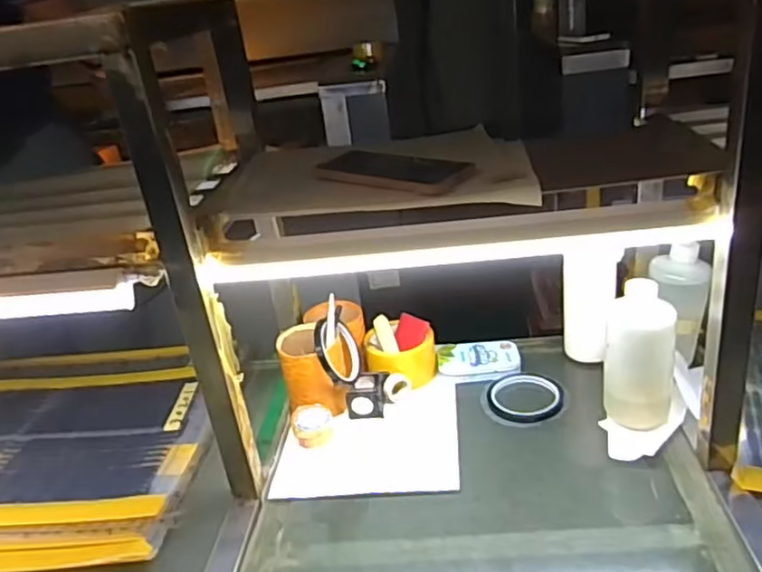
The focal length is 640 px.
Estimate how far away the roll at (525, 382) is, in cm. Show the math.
Endpoints: (486, 398), (563, 398)
Physical size ≈ 9.7 cm
Apparent size = 563 − 486 = 77 px
Distance = focal length × physical size / apparent size = 640 × 9.7 / 77 = 80.6 cm
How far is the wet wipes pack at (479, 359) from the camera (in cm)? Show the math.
Endpoints: (437, 361), (520, 356)
Physical size ≈ 11.4 cm
Apparent size = √((520 − 437)² + (361 − 356)²) = 83 px
Distance = focal length × physical size / apparent size = 640 × 11.4 / 83 = 87.9 cm
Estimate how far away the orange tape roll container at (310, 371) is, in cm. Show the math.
Endpoints: (311, 323), (333, 415)
Physical size ≈ 12.2 cm
Apparent size = √((333 − 311)² + (415 − 323)²) = 95 px
Distance = focal length × physical size / apparent size = 640 × 12.2 / 95 = 82.2 cm
